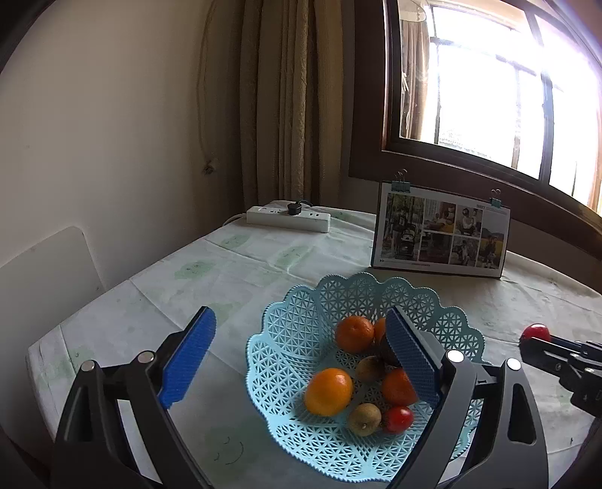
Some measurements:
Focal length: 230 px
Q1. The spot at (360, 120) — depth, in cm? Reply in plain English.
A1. The depth of the spot at (360, 120) is 72cm.

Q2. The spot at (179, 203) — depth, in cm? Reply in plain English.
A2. The depth of the spot at (179, 203) is 66cm.

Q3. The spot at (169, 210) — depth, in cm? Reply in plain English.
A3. The depth of the spot at (169, 210) is 64cm.

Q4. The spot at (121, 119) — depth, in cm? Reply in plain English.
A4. The depth of the spot at (121, 119) is 40cm.

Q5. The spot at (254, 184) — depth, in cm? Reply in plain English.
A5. The depth of the spot at (254, 184) is 83cm.

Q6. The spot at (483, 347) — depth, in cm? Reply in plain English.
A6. The depth of the spot at (483, 347) is 15cm.

